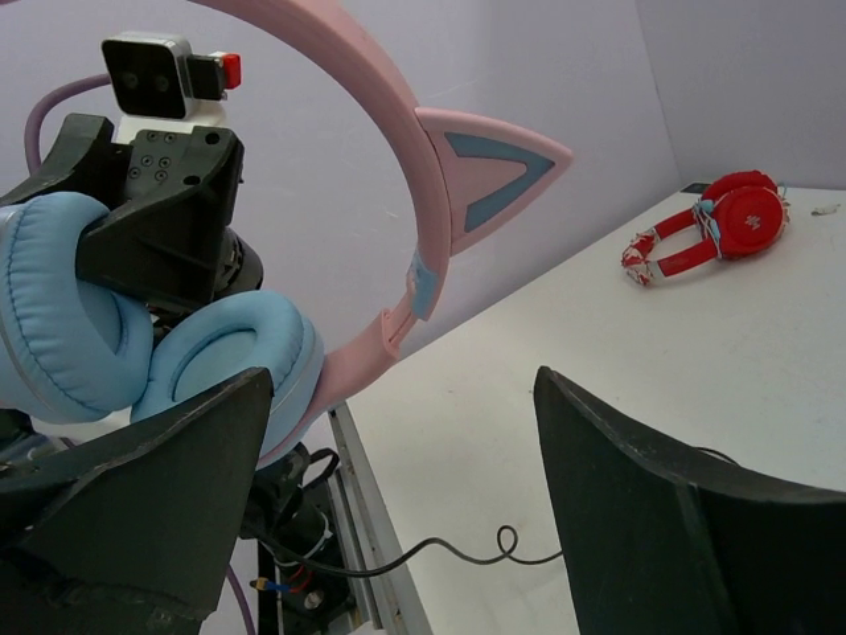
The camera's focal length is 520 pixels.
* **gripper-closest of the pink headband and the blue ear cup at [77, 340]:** pink headband
